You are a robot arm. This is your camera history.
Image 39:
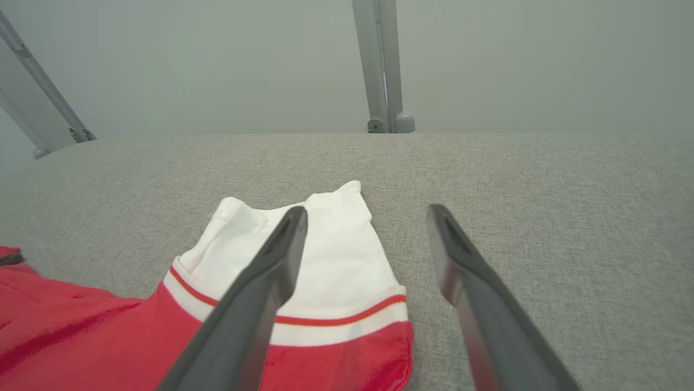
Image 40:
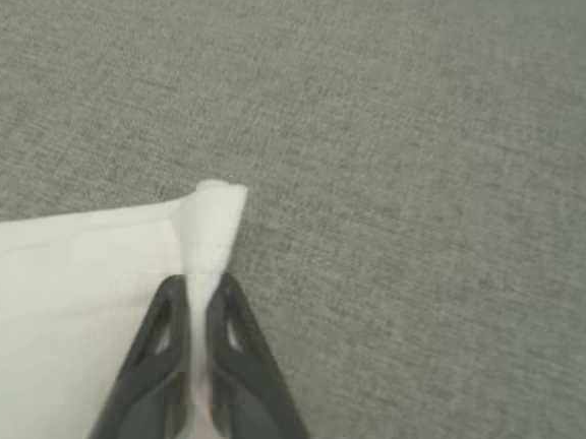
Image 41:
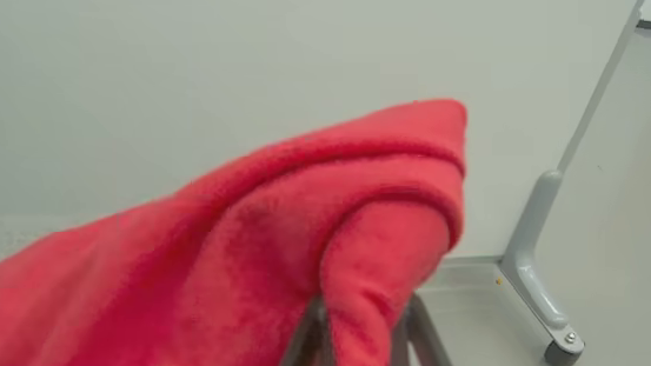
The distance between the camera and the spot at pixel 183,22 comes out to 573 mm.
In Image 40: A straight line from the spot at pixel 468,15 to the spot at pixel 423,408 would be 116 mm long.
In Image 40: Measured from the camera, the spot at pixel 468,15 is 161 mm away.
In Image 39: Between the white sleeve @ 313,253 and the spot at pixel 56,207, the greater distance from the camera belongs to the spot at pixel 56,207.
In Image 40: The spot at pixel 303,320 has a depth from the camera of 102 mm.
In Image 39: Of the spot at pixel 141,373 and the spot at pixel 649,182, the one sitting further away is the spot at pixel 649,182.
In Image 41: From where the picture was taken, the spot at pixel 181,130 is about 626 mm away.
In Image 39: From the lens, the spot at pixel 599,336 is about 136 mm away.
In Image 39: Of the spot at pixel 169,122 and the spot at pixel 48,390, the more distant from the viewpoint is the spot at pixel 169,122.
